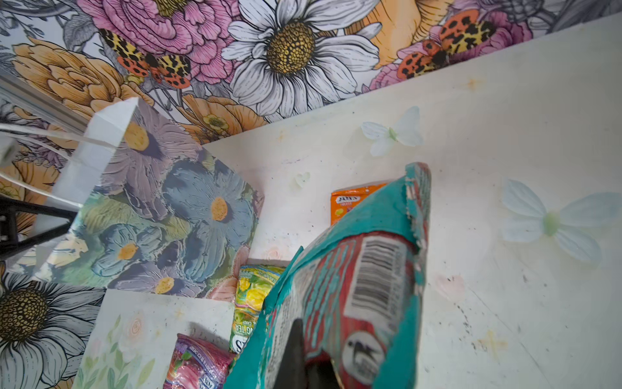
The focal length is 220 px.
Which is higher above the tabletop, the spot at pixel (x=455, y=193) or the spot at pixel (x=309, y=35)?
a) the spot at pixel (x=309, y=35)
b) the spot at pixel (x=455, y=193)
a)

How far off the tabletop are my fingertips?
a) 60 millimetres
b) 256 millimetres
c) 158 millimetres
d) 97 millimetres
b)

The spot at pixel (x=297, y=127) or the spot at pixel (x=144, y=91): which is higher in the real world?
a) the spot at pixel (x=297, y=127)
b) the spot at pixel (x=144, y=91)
b)

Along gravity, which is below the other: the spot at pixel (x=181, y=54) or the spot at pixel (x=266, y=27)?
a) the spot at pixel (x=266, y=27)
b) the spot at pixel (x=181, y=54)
a)

